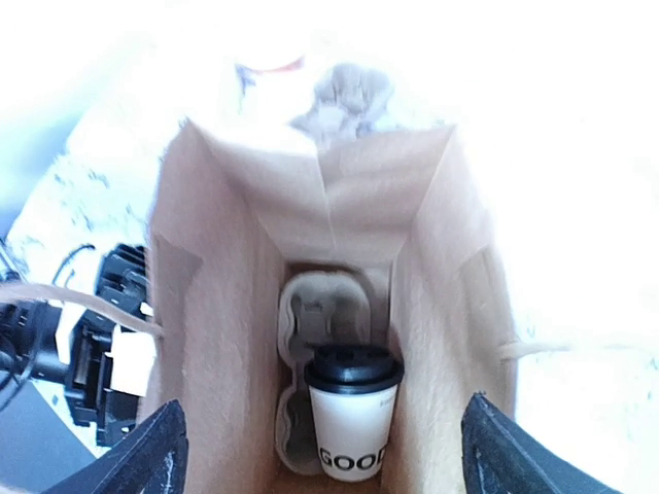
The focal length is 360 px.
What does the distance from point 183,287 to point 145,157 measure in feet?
1.471

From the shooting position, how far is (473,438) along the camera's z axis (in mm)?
85

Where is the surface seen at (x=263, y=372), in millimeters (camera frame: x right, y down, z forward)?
(-48, 106, 278)

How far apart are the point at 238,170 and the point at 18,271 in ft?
1.988

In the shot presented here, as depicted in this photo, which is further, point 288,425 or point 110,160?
point 110,160

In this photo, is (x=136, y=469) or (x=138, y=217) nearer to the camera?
(x=136, y=469)

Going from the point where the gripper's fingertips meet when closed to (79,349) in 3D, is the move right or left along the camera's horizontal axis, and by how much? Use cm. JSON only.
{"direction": "left", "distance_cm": 15.8}

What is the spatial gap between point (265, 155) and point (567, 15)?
504 mm

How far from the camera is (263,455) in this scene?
0.267 meters

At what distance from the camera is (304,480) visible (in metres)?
0.306

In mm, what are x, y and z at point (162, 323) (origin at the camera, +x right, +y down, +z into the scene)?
(-68, 34, 138)

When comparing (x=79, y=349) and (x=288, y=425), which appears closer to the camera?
(x=79, y=349)

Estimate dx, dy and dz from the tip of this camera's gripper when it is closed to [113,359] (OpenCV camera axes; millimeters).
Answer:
(-135, 23, 101)

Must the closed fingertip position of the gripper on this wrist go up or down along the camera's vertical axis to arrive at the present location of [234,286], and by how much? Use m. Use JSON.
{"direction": "up", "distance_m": 0.025}

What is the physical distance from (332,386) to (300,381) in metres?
0.078

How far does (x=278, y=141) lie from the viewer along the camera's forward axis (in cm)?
14.7

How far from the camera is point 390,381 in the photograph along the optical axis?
10.91 inches

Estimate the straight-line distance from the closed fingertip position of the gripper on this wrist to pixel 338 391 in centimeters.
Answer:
19.0

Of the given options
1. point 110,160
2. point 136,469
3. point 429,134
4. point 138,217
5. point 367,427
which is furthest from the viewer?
point 110,160

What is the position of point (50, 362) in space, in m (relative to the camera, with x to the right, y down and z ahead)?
(-0.180, 0.079, 0.180)

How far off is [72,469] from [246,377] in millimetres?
447

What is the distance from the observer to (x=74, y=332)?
191mm

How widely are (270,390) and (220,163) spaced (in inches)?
8.50

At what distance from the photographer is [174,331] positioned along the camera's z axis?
0.487 ft

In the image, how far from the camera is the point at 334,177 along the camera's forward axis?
172 mm

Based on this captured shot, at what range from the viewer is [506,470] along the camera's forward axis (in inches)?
2.61

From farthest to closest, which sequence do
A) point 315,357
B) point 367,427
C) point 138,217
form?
point 138,217 > point 315,357 > point 367,427
